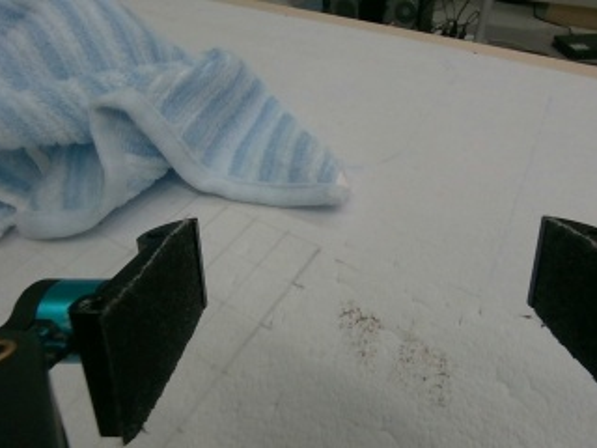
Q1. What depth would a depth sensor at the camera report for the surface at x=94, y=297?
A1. Approx. 7 cm.

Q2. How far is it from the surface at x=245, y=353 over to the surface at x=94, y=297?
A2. Approx. 10 cm.

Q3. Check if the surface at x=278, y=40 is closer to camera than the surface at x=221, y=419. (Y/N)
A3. N.

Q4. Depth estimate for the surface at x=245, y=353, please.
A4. Approx. 16 cm.

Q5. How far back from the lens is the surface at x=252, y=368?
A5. Approx. 15 cm.

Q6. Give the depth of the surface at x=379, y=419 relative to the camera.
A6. Approx. 14 cm.

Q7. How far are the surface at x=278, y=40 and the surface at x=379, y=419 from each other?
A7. Approx. 34 cm.

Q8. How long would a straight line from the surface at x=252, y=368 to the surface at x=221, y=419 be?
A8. Approx. 2 cm.

